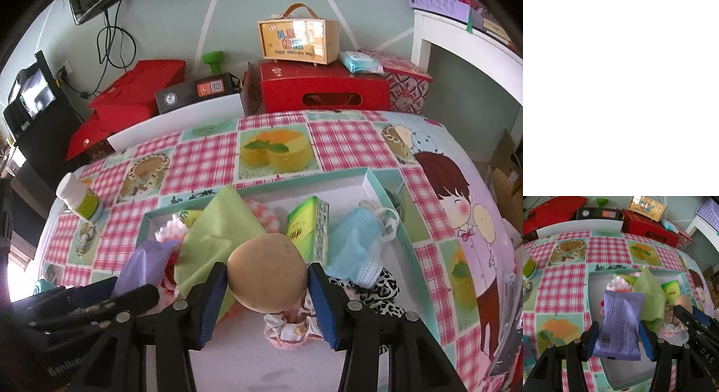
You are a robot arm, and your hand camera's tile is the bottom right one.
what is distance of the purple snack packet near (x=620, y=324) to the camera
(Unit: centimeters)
10.3 cm
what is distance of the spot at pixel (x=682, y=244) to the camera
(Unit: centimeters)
52.4 cm
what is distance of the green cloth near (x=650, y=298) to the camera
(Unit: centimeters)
16.1 cm
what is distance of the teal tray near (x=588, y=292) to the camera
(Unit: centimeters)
16.2 cm
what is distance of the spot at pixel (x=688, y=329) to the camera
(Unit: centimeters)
9.2 cm
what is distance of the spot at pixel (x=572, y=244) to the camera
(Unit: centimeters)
23.4 cm
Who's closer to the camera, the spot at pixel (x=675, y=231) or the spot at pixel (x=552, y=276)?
the spot at pixel (x=552, y=276)
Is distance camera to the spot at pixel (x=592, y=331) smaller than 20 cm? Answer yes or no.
yes
